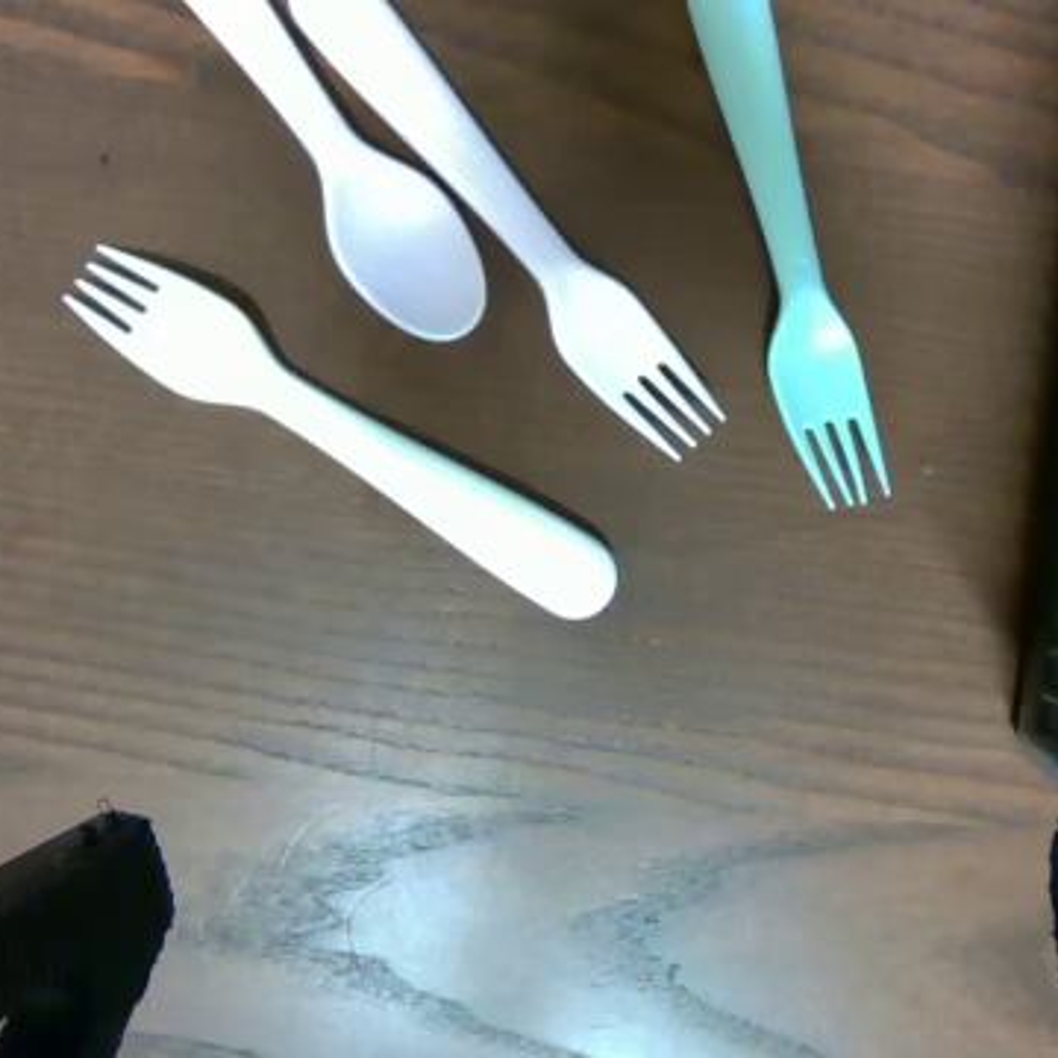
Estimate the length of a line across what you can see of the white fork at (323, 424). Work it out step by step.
Physical size ≈ 15.9 cm
Edge pixels: (85, 272), (604, 605)
Size in the image = √((604 − 85)² + (605 − 272)²) = 617 px
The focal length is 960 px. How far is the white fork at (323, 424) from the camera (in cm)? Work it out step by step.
Depth = focal length × physical size / size in the image = 960 × 15.9 / 617 = 24.7 cm
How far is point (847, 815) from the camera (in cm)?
26.4
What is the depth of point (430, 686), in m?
0.25
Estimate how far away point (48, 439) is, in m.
0.24
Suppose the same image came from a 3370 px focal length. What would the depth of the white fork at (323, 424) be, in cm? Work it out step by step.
Depth = focal length × physical size / size in the image = 3370 × 15.9 / 617 = 86.8 cm
